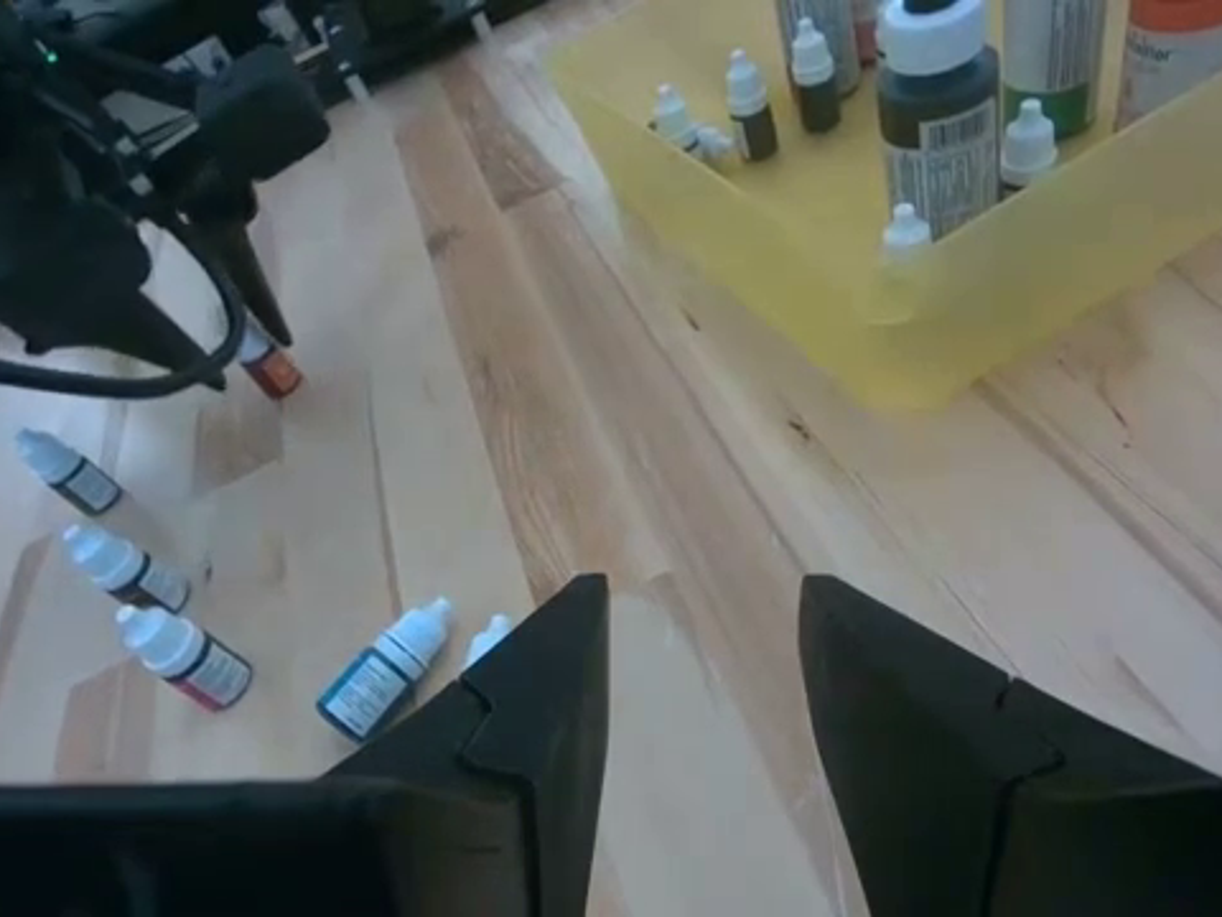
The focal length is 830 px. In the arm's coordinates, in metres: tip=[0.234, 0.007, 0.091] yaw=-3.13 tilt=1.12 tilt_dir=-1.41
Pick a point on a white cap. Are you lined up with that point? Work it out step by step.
White cap: pixel (933, 42)
Going straight down, the gripper lands at: (814, 862)
Gap right in the image ≈ 0.073 m
Gap up in the image ≈ 0.190 m
Image right, in the arm's axes = (cos(yaw), sin(yaw)) = (cos(-3.13), sin(-3.13)) = (-1.000, -0.012)
Image up, in the arm's axes = (-sin(yaw), cos(yaw)) = (0.012, -1.000)
Move = gap right · image right + gap up · image up = 0.073 · (-1.000, -0.012) + 0.190 · (0.012, -1.000) = (-0.071, -0.191) m
Goal = tip + move = (0.234, 0.007) + (-0.071, -0.191) = (0.163, -0.184) m
Length of the move = √((-0.071)² + (-0.191)²) = 0.204 m
Lined up (within 0.02 m)? 0.204 ≥ 0.02, so no
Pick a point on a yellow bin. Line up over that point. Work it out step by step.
Yellow bin: pixel (910, 327)
Going straight down, the gripper lands at: (814, 862)
Gap right in the image ≈ 0.050 m
Gap up in the image ≈ 0.123 m
Image right, in the arm's axes = (cos(yaw), sin(yaw)) = (cos(-3.13), sin(-3.13)) = (-1.000, -0.012)
Image up, in the arm's axes = (-sin(yaw), cos(yaw)) = (0.012, -1.000)
Move = gap right · image right + gap up · image up = 0.050 · (-1.000, -0.012) + 0.123 · (0.012, -1.000) = (-0.049, -0.124) m
Goal = tip + move = (0.234, 0.007) + (-0.049, -0.124) = (0.185, -0.117) m
Length of the move = √((-0.049)² + (-0.124)²) = 0.133 m
Lined up before moving (within 0.02 m)? 0.133 ≥ 0.02, so no
